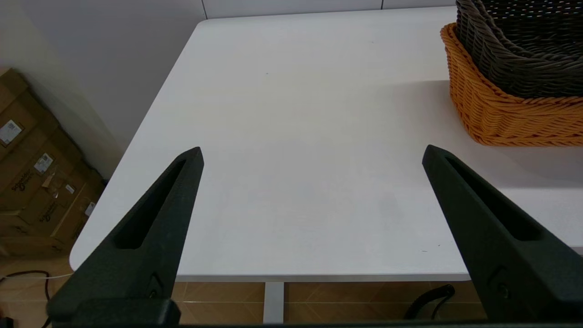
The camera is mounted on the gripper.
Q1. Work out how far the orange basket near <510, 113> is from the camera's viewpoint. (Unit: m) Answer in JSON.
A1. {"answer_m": 0.319}

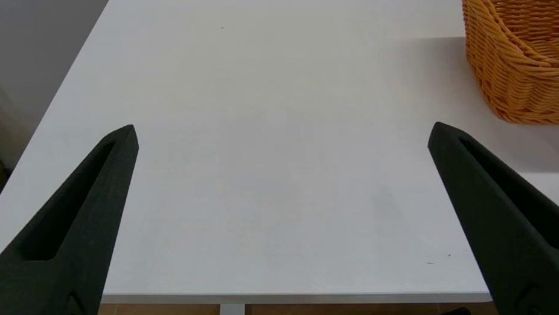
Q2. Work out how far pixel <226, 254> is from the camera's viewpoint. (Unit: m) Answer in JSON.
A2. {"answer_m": 0.298}

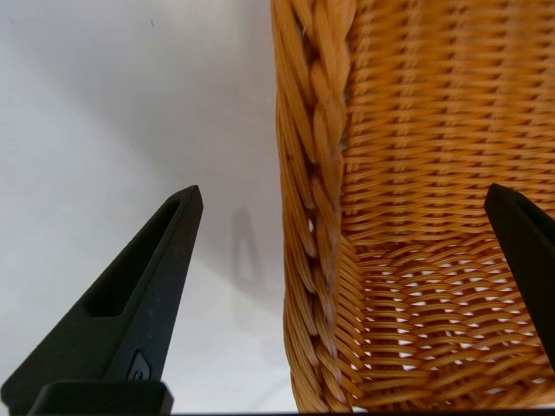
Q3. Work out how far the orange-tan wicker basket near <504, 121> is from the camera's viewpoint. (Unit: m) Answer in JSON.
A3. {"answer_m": 0.184}

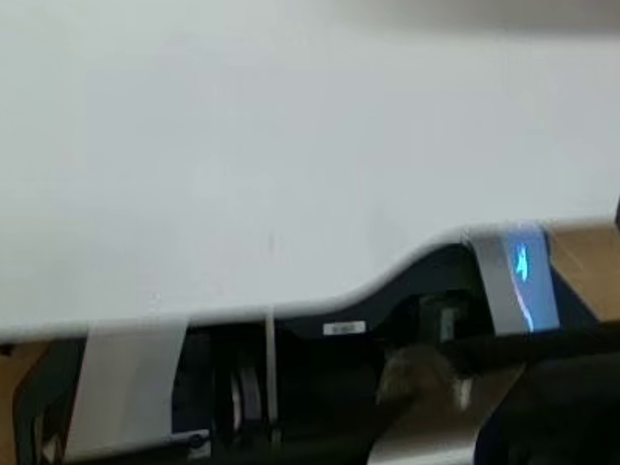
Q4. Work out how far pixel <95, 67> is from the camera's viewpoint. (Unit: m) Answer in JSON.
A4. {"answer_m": 0.347}

